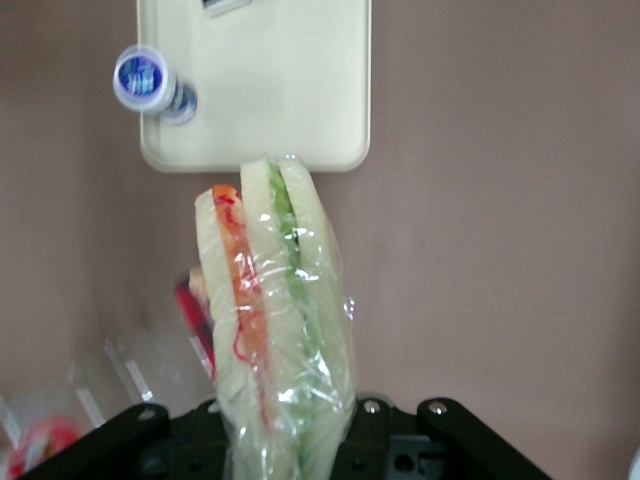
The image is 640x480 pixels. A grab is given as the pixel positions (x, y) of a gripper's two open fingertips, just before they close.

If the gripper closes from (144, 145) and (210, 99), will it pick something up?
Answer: No

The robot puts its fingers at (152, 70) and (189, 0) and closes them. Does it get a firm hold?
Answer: No

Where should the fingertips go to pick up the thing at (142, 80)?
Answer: [[134, 120], [174, 54]]

